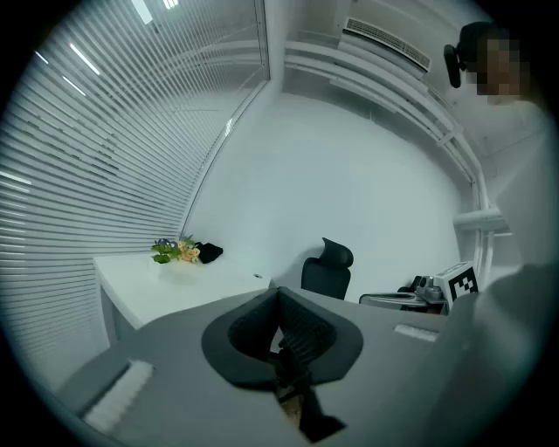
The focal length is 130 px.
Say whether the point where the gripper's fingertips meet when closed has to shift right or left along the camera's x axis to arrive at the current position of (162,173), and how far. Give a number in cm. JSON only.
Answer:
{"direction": "left", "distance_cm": 56.6}

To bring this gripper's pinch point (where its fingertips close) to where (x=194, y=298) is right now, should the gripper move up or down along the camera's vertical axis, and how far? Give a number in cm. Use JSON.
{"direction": "down", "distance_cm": 21.4}

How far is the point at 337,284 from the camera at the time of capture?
2.690 feet

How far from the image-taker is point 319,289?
2.346ft

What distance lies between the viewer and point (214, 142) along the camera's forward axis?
2.517 feet

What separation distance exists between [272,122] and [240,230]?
1.09 metres

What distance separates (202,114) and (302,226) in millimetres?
981

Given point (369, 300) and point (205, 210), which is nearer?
point (369, 300)

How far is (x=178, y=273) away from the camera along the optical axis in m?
0.47

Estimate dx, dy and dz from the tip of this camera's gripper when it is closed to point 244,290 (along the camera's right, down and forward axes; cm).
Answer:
(-18.5, 28.5, 48.3)

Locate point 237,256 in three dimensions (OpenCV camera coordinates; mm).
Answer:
(-334, 269, 978)

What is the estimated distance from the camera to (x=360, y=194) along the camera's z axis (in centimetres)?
102.0

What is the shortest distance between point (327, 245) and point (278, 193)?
551 millimetres

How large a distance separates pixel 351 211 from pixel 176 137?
1.25 metres

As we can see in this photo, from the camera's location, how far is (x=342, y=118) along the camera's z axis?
3.714 feet

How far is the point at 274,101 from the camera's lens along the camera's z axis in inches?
46.35

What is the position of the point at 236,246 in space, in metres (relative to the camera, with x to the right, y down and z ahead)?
(-0.342, 0.194, 0.988)

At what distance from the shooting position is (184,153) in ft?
1.86

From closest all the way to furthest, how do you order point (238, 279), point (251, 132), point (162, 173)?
point (162, 173) → point (238, 279) → point (251, 132)

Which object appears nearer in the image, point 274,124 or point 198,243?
point 198,243

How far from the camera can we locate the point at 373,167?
105.3 cm

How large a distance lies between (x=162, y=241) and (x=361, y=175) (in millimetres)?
1422

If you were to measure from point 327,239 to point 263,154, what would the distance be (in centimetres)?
89.0

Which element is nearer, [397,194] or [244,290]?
[244,290]

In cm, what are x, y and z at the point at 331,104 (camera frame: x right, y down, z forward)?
(59.5, -136.5, 116.3)

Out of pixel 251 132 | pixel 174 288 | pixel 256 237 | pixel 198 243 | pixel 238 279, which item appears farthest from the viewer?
pixel 251 132

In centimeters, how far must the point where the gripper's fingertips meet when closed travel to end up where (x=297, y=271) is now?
91.1
